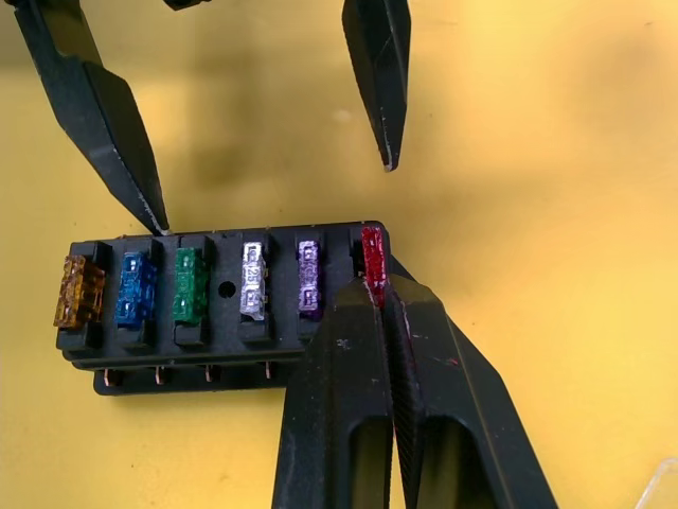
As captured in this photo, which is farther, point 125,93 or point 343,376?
point 125,93

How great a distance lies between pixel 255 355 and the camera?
0.107 m

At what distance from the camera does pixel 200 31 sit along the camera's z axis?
0.175 meters

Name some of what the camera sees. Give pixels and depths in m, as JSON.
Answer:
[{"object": "fuse box", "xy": [224, 319], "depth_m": 0.109}, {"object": "red fuse", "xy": [371, 253], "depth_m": 0.105}]

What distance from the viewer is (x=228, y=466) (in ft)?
0.405

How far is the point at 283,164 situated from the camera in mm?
155

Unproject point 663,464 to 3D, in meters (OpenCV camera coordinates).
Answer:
(0.096, 0.063, 0.121)

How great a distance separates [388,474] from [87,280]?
0.304 ft

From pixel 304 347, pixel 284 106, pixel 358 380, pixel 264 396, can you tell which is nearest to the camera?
pixel 358 380

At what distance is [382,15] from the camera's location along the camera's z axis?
115 mm

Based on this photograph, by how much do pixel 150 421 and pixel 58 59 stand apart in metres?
0.106

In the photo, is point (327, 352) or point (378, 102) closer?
point (327, 352)

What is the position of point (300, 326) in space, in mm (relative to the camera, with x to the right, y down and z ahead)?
(-10, 19, 105)

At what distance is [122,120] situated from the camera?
0.116 m

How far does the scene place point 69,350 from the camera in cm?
10.7

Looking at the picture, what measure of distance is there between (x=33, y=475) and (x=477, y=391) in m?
0.136

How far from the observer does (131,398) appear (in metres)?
0.130

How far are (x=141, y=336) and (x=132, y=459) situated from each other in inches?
1.87
